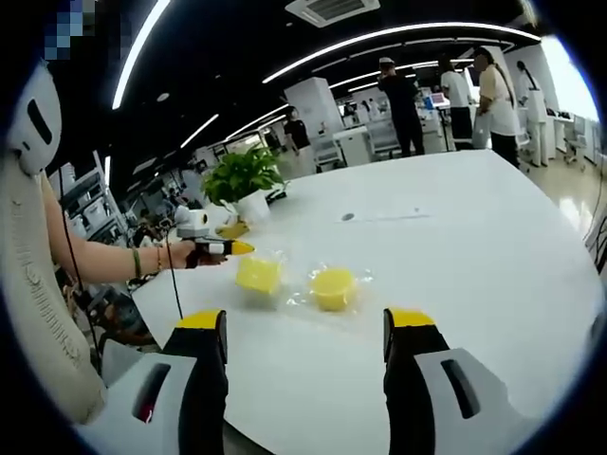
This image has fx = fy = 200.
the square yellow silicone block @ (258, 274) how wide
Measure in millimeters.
68 millimeters
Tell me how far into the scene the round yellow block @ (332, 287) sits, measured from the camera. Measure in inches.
13.0 inches
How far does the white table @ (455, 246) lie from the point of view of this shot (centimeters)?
32.4 centimeters
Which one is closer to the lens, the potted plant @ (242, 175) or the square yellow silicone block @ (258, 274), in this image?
The square yellow silicone block
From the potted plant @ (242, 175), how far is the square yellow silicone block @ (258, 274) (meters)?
0.496 meters
